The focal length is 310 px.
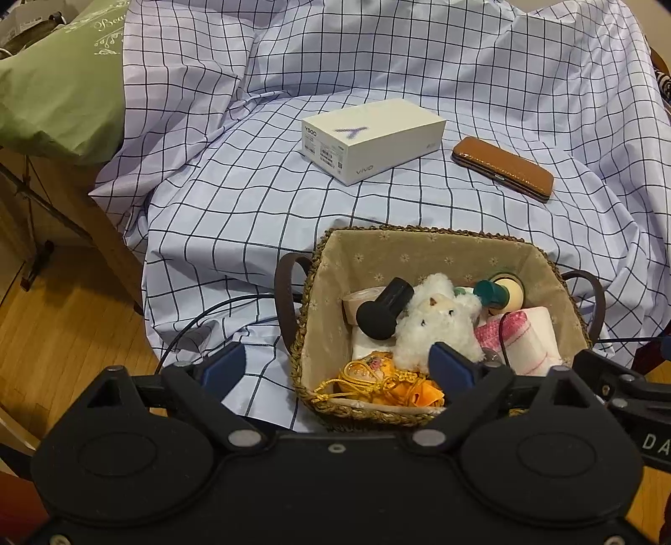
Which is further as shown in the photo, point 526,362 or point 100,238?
point 100,238

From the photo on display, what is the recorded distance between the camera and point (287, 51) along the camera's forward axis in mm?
471

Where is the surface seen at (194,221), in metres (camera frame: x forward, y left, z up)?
(0.328, 0.164, 0.059)

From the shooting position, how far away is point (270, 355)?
263 millimetres

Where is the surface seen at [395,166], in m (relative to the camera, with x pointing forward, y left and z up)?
(0.383, -0.074, 0.139)

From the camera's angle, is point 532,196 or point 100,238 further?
point 100,238

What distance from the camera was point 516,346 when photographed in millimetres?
219

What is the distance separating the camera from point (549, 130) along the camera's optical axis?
18.07 inches

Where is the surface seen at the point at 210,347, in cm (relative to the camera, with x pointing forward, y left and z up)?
(30.3, 13.4, -7.8)

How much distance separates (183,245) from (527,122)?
63.3 cm

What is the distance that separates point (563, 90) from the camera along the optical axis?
0.410 metres

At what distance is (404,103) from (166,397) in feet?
1.529

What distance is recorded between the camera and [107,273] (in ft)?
3.406

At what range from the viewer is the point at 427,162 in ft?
1.298

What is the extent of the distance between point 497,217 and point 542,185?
0.117m

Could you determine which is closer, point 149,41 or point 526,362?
point 526,362

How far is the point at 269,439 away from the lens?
0.059 meters

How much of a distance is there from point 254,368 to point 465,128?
1.691 feet

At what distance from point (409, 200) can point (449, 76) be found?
373 millimetres

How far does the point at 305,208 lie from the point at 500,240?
208 millimetres

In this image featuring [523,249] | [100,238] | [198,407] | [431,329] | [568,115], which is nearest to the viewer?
[198,407]

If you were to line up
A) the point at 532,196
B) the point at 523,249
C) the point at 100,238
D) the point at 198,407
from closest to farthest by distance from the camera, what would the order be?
1. the point at 198,407
2. the point at 523,249
3. the point at 532,196
4. the point at 100,238

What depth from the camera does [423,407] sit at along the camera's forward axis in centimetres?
16.9
